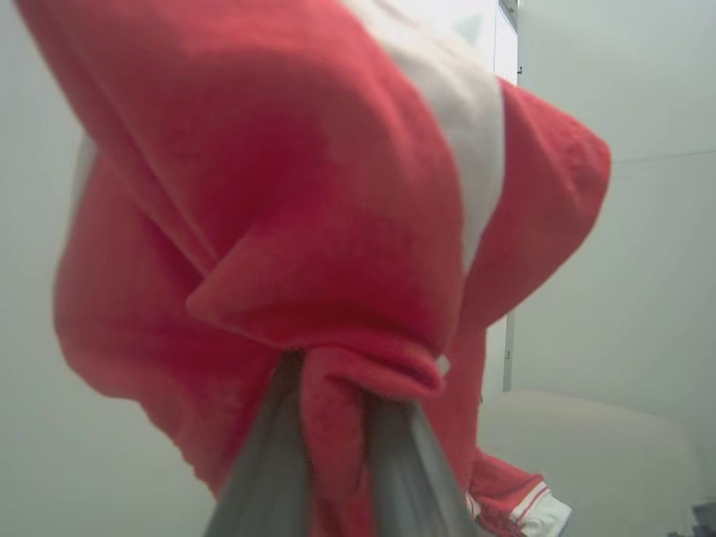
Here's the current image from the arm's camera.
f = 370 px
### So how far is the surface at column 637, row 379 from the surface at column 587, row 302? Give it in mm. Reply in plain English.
The surface at column 587, row 302 lies at a distance from the surface at column 637, row 379 of about 271mm.

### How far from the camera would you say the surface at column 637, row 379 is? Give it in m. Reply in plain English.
The surface at column 637, row 379 appears at a camera distance of 1.137m.

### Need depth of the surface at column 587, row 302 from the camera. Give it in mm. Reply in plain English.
The surface at column 587, row 302 lies at roughly 1183mm from the camera.

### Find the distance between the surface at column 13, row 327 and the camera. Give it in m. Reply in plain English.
The depth of the surface at column 13, row 327 is 0.433m.

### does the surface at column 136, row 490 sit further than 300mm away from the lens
Yep

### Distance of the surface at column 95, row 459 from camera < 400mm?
Nope

